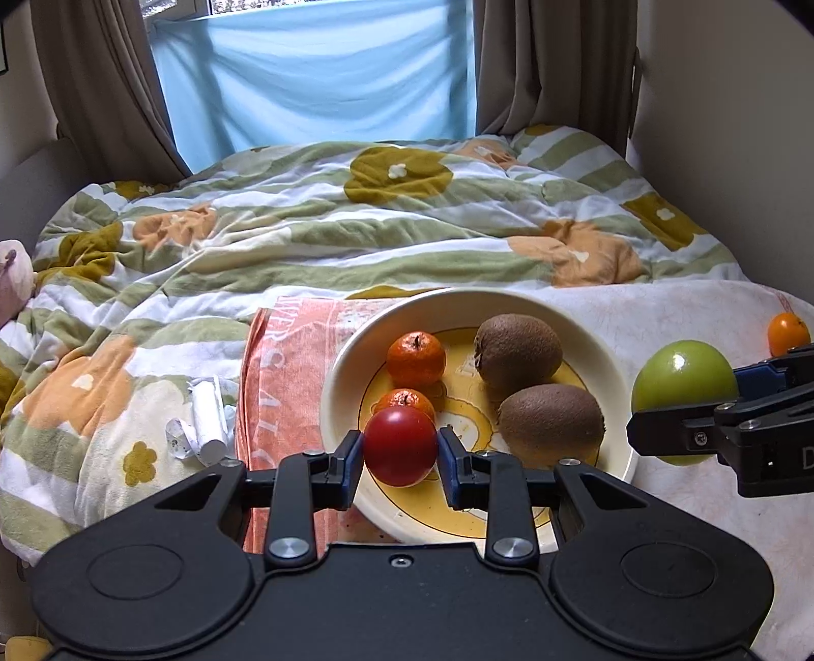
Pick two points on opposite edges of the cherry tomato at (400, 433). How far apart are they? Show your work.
Physical span ≈ 3.1 cm
Edges: (400, 405), (400, 486)
Span in pixels = 486 - 405 = 81 px
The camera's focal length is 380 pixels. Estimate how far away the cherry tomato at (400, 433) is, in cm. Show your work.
Depth = focal length × physical span / span in pixels = 380 × 3.1 / 81 = 14.5 cm
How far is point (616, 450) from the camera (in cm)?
20.0
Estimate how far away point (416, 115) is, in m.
1.235
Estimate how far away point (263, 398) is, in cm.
25.9
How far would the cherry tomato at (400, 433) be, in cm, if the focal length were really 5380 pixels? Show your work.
Depth = focal length × physical span / span in pixels = 5380 × 3.1 / 81 = 205.9 cm
